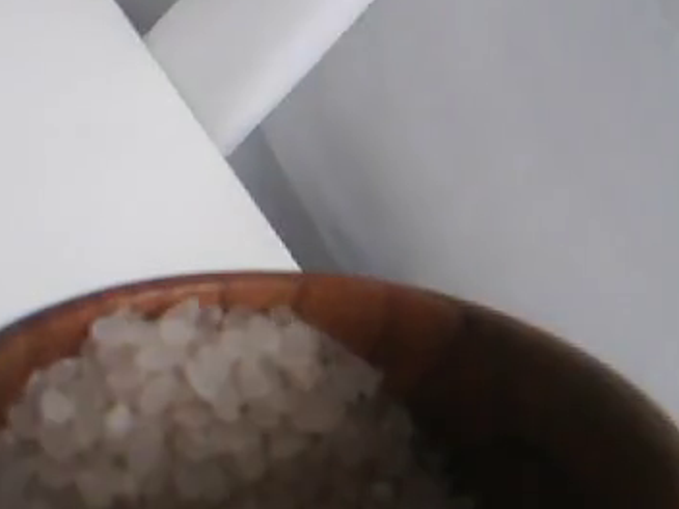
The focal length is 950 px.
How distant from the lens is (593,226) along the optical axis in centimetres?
45.9

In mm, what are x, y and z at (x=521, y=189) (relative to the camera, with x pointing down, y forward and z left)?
(-32, 478, -89)

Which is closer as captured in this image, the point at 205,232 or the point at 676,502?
the point at 676,502

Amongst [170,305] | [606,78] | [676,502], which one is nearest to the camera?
[676,502]

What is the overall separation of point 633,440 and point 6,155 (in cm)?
38.1

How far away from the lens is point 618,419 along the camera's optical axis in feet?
0.34

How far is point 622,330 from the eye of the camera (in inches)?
18.36

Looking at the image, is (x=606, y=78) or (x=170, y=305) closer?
(x=170, y=305)

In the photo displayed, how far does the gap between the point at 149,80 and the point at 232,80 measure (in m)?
0.05

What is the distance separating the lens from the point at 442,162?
1.653 feet

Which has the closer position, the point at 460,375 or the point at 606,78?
the point at 460,375

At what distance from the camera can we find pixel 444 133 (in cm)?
49.7

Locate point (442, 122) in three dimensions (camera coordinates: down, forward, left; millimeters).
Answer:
(-68, 496, -53)

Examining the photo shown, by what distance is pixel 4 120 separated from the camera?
0.44 meters

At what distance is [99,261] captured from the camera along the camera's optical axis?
430mm

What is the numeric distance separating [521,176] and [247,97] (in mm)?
146

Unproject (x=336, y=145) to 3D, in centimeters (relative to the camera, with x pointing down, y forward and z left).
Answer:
(-6.3, 54.9, 0.2)

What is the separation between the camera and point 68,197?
17.22 inches

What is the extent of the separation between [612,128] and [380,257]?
16.1cm

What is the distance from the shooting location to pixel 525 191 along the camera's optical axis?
477mm

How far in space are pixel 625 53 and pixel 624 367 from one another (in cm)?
15.0

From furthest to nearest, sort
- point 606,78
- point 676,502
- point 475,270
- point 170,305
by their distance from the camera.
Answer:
point 475,270
point 606,78
point 170,305
point 676,502

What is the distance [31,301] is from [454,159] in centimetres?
22.6
